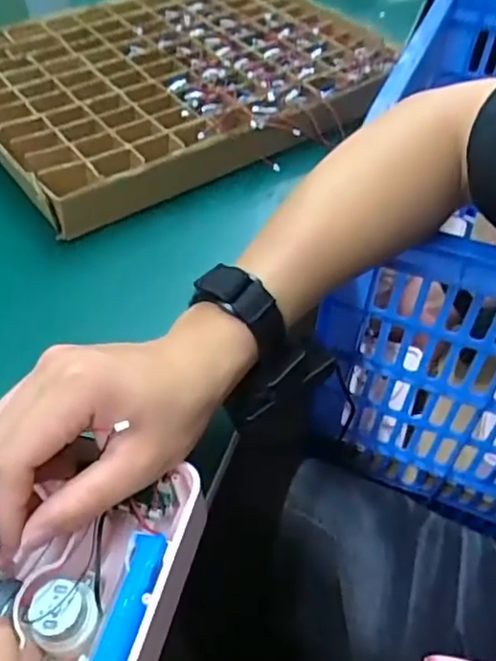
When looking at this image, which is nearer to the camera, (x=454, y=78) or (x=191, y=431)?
(x=191, y=431)

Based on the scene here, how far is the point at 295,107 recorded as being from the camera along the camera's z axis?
22.36 inches

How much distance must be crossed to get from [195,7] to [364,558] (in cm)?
61.2

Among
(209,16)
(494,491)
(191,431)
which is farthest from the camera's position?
(209,16)

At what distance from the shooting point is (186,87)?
0.576m

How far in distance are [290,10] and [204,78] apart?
20.1cm

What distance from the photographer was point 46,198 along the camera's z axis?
459 mm

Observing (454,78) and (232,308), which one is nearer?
(232,308)

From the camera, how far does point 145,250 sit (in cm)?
53.0

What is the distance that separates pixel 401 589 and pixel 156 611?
27.2 centimetres

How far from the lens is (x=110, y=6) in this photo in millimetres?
679

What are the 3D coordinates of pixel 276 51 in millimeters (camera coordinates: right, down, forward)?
(29, -293, 638)

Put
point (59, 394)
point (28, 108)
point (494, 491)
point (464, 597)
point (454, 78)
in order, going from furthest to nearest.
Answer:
1. point (454, 78)
2. point (494, 491)
3. point (28, 108)
4. point (464, 597)
5. point (59, 394)

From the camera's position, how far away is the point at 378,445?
2.047ft

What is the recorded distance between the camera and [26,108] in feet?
1.771

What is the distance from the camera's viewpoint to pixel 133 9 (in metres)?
0.688

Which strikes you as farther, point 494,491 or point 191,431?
point 494,491

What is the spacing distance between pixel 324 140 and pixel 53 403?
41.9 cm

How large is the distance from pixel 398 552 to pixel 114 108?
0.456m

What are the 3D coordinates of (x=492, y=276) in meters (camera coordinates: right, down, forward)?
(0.169, -0.037, 0.430)

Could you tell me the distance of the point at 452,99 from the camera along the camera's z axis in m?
0.395

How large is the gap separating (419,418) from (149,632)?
0.360 meters

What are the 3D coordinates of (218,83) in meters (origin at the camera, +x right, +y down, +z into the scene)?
(-0.029, -0.238, 0.585)
